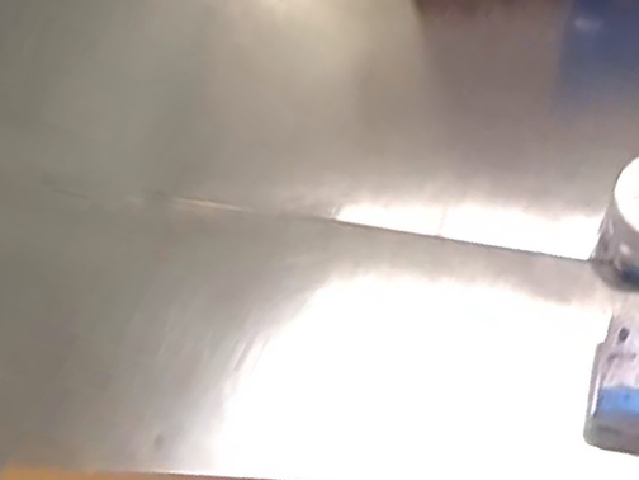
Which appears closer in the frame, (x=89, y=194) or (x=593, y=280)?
(x=593, y=280)

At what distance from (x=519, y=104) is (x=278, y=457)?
2.322 feet

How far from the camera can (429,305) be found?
3.241ft

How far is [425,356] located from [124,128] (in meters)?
0.611

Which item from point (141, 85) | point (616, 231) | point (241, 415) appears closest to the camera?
point (616, 231)

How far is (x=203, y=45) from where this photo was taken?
1.295 metres

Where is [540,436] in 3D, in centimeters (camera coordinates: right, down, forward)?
(25.5, 22.7, 96.6)

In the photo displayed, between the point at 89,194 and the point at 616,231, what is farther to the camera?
the point at 89,194

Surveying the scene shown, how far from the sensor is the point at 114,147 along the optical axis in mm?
1367

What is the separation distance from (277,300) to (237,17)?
462mm

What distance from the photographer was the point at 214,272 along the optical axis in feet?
3.422

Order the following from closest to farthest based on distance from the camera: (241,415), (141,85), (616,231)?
(616,231) < (241,415) < (141,85)

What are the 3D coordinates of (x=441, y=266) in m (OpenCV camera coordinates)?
(0.142, 0.030, 0.994)

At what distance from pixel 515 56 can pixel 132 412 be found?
0.747 m

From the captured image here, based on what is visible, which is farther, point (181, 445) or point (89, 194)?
point (89, 194)

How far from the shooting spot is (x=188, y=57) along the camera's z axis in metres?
1.307

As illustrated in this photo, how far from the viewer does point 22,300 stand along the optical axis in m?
1.498

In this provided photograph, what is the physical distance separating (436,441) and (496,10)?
2.053 ft

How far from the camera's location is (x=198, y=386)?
1.008 meters

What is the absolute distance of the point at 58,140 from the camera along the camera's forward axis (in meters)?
1.372

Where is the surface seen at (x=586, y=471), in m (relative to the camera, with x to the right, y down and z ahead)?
(0.304, 0.265, 0.943)

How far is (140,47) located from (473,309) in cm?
65.2

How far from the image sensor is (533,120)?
55.99 inches
